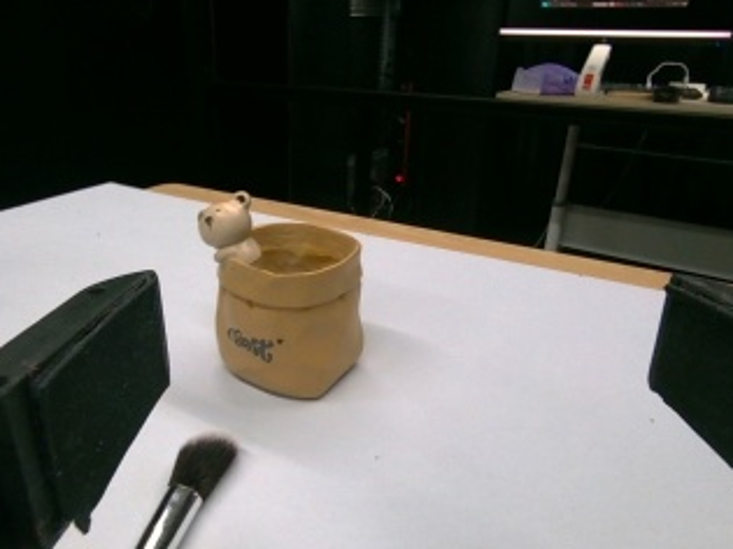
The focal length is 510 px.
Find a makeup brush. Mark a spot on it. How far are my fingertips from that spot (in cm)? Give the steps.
Where the fingertips would meet: at (402, 299), depth ≈ 11.2 cm
Makeup brush: at (187, 485), depth ≈ 20.8 cm
Forward = object depth − fingertip depth = 20.8 − 11.2 = 9.6 cm
Right of the fingertips ≈ -8.1 cm
Down from the fingertips ≈ 8.2 cm
Total distance = √(forward² + right² + down²) = √(9.6² + (-8.1)² + 8.2²) = 15.0 cm
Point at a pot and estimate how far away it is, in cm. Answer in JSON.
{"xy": [292, 308], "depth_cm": 24.8}
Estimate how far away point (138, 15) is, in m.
1.214
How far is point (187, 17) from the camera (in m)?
1.350
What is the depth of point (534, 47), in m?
1.431
